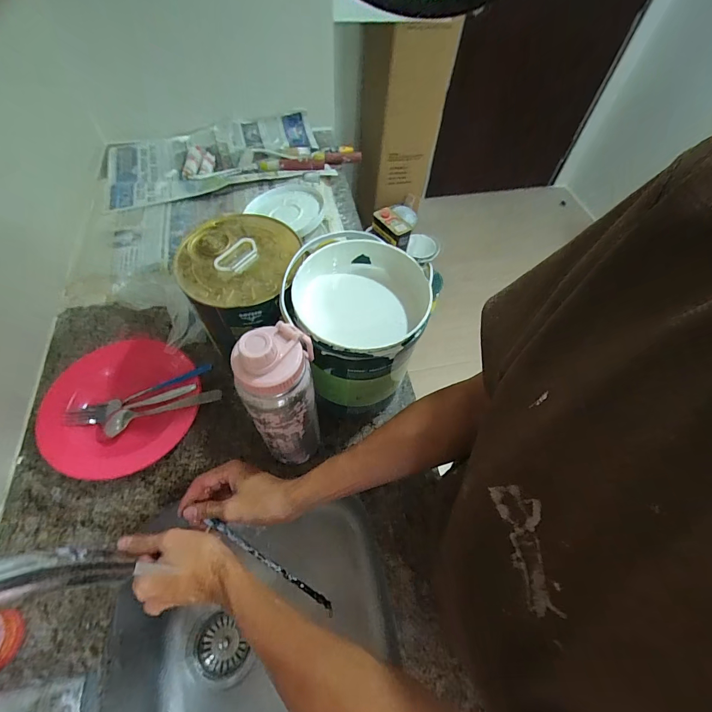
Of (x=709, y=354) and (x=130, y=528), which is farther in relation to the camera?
(x=130, y=528)

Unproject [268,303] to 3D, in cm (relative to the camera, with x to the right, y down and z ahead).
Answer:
(-10.6, -6.3, 43.9)

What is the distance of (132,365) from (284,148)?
0.679 m

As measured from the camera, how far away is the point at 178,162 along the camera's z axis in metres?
0.980

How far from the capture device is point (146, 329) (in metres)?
0.642

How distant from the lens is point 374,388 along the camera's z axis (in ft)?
1.585

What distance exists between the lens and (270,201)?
789 mm

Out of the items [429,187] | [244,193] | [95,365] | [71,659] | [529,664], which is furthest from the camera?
[429,187]

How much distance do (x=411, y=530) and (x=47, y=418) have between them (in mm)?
535

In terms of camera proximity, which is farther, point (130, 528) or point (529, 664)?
point (130, 528)

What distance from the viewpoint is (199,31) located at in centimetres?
59.5

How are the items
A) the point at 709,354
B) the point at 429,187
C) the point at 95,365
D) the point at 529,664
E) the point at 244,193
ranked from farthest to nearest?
1. the point at 429,187
2. the point at 244,193
3. the point at 95,365
4. the point at 529,664
5. the point at 709,354

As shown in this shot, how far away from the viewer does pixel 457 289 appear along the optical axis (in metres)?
1.865

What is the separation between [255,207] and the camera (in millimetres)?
761

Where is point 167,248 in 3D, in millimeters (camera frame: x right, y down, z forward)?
(-379, -215, 728)

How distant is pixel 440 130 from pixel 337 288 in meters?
1.488

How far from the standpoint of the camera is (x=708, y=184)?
0.182 meters

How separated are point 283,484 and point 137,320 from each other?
441 millimetres

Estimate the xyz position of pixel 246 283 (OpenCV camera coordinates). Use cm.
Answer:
(-13.7, -9.1, 45.3)

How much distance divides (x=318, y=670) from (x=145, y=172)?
3.450 ft

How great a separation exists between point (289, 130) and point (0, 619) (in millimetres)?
1120

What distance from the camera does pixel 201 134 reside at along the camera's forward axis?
102.0cm

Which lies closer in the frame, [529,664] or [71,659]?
[529,664]
